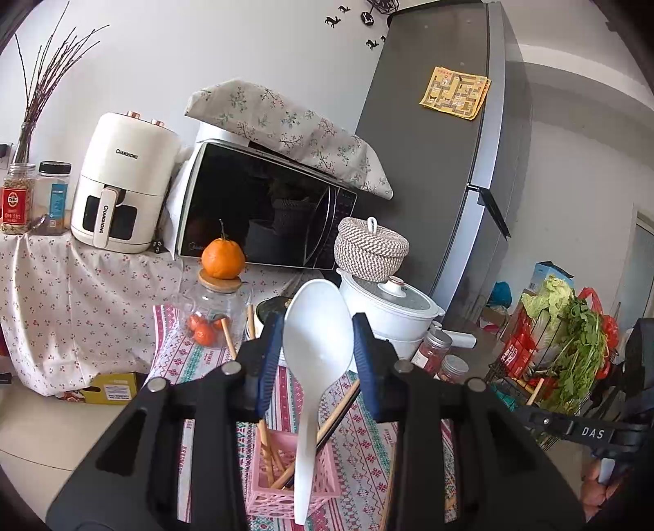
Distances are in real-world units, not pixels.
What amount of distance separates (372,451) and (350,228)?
42.8 centimetres

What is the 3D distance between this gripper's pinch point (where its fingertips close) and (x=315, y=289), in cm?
1.9

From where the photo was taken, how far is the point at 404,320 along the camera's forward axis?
428 mm

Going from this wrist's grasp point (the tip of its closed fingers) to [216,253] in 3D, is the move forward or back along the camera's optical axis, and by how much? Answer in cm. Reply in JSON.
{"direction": "forward", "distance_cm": 27.6}

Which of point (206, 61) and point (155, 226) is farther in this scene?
point (206, 61)

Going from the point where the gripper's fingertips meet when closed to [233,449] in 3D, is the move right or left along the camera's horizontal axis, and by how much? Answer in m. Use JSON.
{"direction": "left", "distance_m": 0.021}

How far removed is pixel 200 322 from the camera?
0.421m

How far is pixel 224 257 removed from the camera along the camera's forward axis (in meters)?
0.410

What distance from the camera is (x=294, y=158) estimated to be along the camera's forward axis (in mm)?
538

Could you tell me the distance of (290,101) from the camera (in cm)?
47.0

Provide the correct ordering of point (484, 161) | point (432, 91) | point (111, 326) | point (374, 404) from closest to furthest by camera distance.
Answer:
point (374, 404) → point (111, 326) → point (484, 161) → point (432, 91)

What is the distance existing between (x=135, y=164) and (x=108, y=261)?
21.2 centimetres

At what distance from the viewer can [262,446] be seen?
0.181 meters

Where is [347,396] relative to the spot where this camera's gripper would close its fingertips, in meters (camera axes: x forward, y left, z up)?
(0.090, -0.031, -0.103)

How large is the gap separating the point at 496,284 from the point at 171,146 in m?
2.924

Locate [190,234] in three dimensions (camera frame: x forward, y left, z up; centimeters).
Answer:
(46.6, 25.4, 4.6)

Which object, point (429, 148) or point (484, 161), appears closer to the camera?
point (484, 161)

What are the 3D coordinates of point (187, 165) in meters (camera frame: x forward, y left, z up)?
(0.464, 0.275, 0.197)

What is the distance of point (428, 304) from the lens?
50.6 cm

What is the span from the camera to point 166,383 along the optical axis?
6.8 centimetres

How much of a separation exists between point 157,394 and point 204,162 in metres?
0.463

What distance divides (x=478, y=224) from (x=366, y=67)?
867 mm

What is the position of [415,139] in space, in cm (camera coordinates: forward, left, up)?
(75.4, -34.5, 40.8)

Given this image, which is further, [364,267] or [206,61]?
[206,61]

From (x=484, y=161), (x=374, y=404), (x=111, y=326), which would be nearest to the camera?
(x=374, y=404)

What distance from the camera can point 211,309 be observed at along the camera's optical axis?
0.417 m

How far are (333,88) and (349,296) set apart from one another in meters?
0.857
